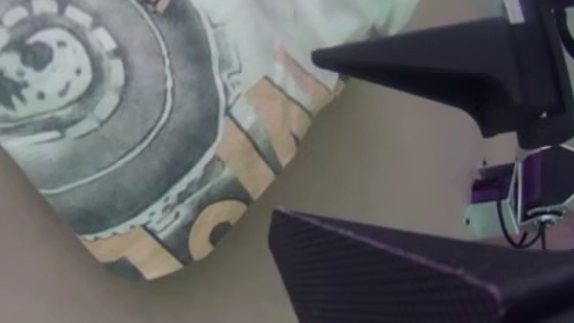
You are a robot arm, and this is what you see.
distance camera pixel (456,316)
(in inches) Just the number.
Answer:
2.4
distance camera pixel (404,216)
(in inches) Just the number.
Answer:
17.2
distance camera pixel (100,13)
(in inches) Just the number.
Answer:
7.0
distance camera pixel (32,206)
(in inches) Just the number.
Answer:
8.2
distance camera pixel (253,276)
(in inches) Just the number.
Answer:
11.9
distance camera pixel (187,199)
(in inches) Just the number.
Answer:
8.1
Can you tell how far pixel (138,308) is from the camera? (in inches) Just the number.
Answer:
9.5
